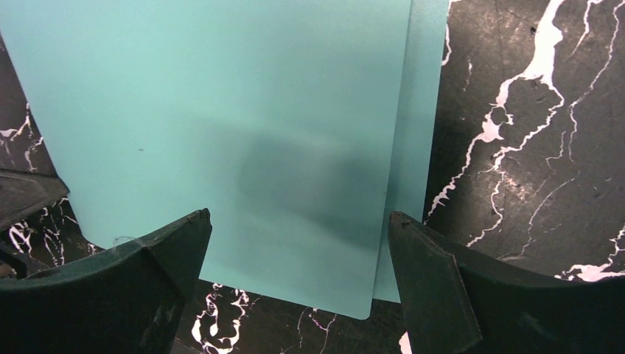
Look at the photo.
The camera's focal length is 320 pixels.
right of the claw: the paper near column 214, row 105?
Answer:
No.
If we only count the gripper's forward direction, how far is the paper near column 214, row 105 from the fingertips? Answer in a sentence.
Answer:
Looking down the gripper's axis, the fingertips are behind the paper near column 214, row 105 by 6.2 cm.
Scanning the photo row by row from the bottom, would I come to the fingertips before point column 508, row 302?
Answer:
No.
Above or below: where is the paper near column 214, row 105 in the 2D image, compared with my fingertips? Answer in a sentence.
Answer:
In the 2D image, the paper near column 214, row 105 is above the fingertips.
